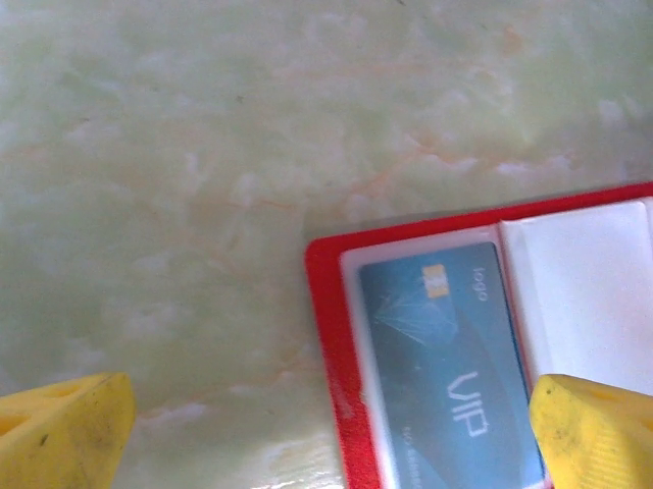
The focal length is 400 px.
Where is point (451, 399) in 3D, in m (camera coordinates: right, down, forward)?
(0.042, 0.052, 0.134)

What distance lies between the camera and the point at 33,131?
0.419ft

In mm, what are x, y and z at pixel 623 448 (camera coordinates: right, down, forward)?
(48, 33, 64)

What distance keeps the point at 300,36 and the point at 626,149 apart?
0.149 meters

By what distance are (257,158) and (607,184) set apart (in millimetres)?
148

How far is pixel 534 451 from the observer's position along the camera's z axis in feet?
0.453

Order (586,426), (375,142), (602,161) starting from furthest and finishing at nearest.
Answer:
(602,161)
(375,142)
(586,426)

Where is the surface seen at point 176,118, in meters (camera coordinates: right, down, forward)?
(-0.052, -0.043, 0.137)

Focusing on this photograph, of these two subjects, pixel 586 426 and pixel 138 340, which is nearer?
pixel 586 426

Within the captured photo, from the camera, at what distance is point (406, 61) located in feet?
0.520

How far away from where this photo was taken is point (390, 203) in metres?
0.149

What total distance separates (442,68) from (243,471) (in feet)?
0.542

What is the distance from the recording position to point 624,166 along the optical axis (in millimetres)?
174

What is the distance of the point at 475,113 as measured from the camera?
0.162 metres

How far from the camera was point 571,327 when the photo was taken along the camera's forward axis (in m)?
0.151

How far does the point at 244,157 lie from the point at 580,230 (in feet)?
0.437

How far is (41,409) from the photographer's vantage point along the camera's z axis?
7.1 centimetres

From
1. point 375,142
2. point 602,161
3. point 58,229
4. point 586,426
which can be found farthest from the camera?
point 602,161

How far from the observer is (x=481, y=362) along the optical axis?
0.138 metres

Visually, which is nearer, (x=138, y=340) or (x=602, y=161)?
(x=138, y=340)

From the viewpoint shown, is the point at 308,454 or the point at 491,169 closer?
the point at 308,454

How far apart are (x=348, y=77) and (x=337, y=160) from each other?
33 millimetres
